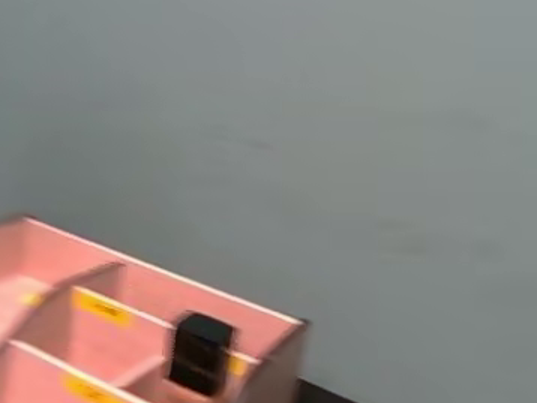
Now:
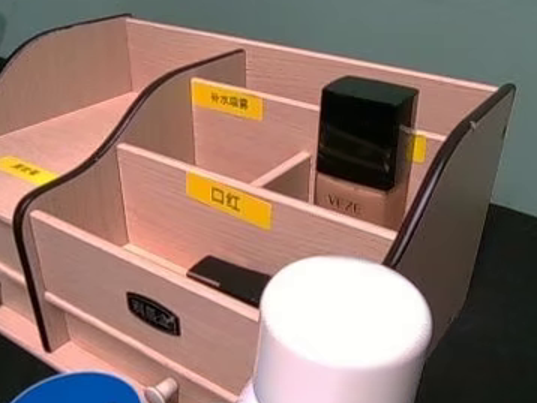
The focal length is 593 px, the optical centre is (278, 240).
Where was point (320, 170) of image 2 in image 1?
[167, 375]
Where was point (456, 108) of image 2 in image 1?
[268, 334]
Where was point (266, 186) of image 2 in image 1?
[124, 387]
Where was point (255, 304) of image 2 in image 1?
out of view
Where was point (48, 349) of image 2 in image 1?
out of view
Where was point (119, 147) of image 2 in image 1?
[11, 343]
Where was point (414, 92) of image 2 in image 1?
[234, 331]
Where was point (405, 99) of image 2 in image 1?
[226, 337]
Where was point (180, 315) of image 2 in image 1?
out of view
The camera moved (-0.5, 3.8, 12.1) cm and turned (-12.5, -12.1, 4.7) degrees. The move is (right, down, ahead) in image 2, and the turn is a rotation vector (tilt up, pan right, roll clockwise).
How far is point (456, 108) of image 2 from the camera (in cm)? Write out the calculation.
Same point in image 1: (268, 334)
Lens distortion: small
Without the rotation = (268, 334) rotated by (12.5, 12.1, -4.7) degrees = (397, 199)
Shift in y = 199 − 108 = 91 px
Pixels from centre = 199 − 240 = -41 px
Depth = (focal length × move down − pixels from centre × move ahead) / shift = (593 × 3.8 − (-41) × 12.1) / 91 = (2253.4 − (-496.1)) / 91 = 2749.5 / 91 = 30.2 cm
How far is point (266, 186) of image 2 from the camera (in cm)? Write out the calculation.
Same point in image 1: (124, 387)
Lens distortion: small
Without the rotation = (124, 387) rotated by (12.5, 12.1, -4.7) degrees = (262, 258)
Shift in y = 258 − 186 = 72 px
Pixels from centre = 258 − 240 = 18 px
Depth = (focal length × move down − pixels from centre × move ahead) / shift = (593 × 3.8 − 18 × 12.1) / 72 = (2253.4 − 217.8) / 72 = 2035.6 / 72 = 28.3 cm
